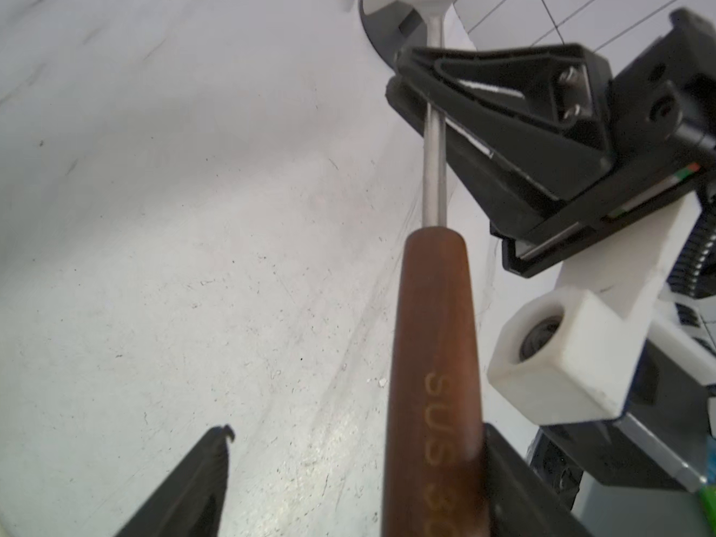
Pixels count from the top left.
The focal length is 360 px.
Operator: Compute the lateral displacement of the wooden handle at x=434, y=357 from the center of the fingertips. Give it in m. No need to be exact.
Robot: 0.02 right
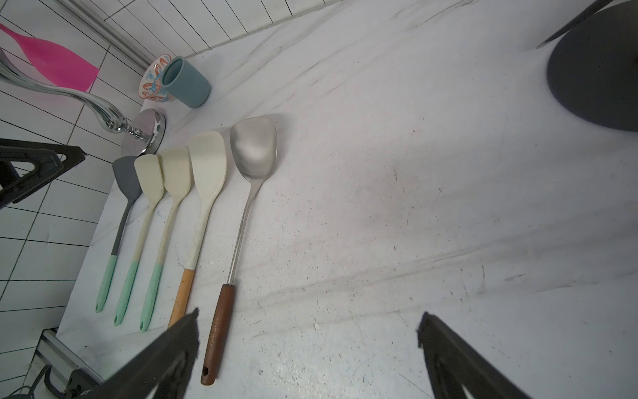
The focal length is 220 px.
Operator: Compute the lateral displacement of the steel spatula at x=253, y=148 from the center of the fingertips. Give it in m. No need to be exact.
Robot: 0.10 left
